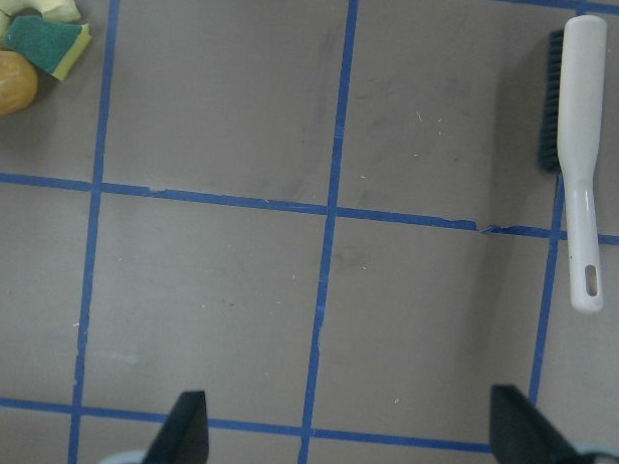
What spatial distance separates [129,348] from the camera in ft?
1.607

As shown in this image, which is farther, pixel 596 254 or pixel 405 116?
pixel 405 116

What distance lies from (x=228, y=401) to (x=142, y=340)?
11.1cm

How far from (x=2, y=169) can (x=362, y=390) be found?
1.441 feet

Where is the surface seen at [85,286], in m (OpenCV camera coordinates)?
(-0.233, 0.057, 0.485)

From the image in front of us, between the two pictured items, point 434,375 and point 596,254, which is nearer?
point 596,254

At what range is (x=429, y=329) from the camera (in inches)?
19.42

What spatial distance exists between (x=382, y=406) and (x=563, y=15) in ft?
1.472

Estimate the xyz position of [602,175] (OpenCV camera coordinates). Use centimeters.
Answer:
(30.6, -5.9, 48.6)

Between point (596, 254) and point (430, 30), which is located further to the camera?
point (430, 30)

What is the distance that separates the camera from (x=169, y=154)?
479 millimetres

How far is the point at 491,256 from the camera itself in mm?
490

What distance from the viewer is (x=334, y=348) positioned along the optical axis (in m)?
0.493

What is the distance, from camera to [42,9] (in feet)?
1.501

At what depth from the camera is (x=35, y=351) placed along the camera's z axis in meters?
0.488

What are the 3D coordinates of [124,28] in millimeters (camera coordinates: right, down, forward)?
(-189, -207, 473)

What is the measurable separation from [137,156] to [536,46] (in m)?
0.425

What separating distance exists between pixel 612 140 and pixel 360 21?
0.951 ft

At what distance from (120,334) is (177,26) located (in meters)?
0.323

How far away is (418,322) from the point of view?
0.493 meters

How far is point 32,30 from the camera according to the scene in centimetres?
44.9
